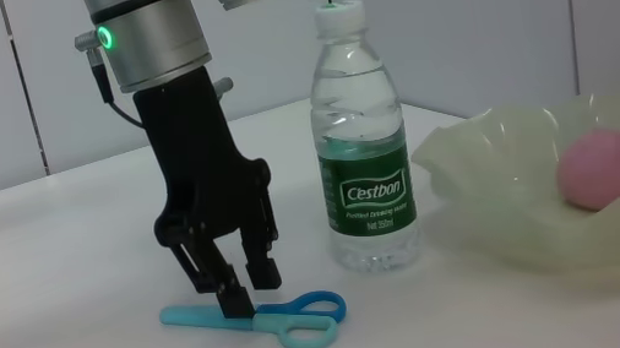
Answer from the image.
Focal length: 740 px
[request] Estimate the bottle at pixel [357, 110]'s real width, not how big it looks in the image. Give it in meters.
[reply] Something like 0.058 meters.
